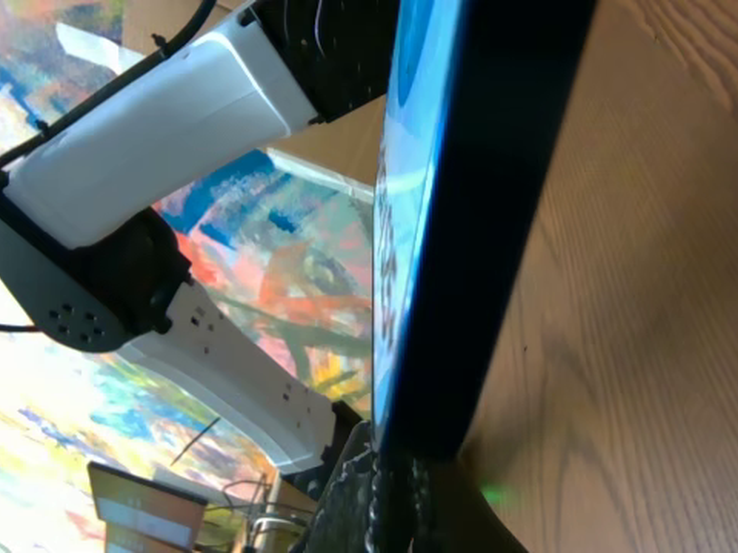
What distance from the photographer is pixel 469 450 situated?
0.508 m

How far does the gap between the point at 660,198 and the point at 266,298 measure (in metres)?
0.932

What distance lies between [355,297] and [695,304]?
87.1 cm

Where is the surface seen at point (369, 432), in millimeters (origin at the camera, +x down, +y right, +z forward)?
(27, 0, 86)

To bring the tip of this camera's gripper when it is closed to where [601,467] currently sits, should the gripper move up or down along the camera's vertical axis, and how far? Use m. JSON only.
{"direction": "down", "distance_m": 0.093}

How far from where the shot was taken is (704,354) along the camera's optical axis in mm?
278

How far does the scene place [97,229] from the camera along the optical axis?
0.932 ft

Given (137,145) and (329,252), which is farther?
(329,252)

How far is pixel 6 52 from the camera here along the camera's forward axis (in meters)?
0.876

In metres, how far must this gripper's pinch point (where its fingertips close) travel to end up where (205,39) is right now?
0.199

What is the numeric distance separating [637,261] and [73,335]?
38.8 cm

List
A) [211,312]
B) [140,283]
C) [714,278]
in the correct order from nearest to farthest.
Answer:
[714,278], [140,283], [211,312]

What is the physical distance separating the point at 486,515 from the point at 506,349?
1.515 feet

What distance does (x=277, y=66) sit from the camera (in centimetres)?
21.3

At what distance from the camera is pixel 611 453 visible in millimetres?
322

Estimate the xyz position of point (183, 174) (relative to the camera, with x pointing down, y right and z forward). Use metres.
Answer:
(-0.054, -0.097, 0.265)

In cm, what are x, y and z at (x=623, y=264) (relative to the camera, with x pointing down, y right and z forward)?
(-0.9, 19.5, 37.4)

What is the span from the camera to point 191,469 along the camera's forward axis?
5.751 feet

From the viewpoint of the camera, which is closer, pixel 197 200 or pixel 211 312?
pixel 211 312

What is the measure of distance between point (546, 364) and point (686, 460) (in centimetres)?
16.4

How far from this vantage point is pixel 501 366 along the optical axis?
50.3cm

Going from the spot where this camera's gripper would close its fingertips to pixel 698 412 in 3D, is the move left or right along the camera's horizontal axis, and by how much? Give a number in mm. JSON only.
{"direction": "right", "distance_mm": 181}

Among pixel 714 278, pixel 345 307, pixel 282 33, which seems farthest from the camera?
pixel 345 307

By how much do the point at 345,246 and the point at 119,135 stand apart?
79.7 cm

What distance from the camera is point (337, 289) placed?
3.699 ft

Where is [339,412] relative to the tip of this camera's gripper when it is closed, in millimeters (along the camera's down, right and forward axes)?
(91, -30, 368)

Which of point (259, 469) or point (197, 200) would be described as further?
point (259, 469)
